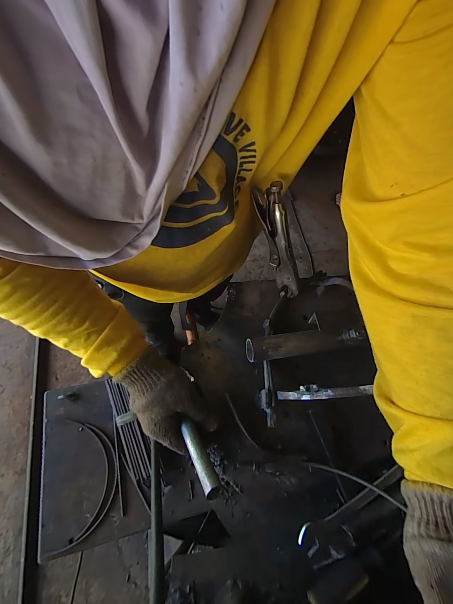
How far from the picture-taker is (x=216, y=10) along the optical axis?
0.115 meters

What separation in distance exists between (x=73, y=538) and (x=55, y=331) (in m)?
0.498

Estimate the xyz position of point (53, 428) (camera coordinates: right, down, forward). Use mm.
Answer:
(-386, 282, 587)

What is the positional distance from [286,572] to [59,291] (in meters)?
0.440

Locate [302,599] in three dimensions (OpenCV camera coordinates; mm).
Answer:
(94, 368, 325)

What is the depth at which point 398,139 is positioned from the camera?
0.173 m

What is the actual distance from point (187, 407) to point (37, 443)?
99.4 centimetres

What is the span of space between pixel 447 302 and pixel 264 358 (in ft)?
0.679

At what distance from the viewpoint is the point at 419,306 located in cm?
20.8

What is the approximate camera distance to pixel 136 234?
0.255 m

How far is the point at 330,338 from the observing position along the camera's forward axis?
1.224 feet

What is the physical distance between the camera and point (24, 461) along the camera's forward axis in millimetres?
959

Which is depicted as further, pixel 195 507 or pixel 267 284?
pixel 195 507

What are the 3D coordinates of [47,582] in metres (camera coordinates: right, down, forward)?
(-0.581, 0.913, 0.853)

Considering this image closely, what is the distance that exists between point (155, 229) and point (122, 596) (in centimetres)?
125.6

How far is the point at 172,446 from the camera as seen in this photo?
0.314 meters

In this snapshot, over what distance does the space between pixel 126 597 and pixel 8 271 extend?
47.03 inches

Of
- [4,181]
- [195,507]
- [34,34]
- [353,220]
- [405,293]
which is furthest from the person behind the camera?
[195,507]

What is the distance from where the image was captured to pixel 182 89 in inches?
5.31

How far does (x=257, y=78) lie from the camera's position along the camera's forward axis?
0.511 feet

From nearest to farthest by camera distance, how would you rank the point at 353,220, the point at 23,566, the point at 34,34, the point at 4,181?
the point at 34,34 < the point at 4,181 < the point at 353,220 < the point at 23,566

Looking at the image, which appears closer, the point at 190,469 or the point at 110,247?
the point at 110,247

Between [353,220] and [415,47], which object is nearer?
[415,47]
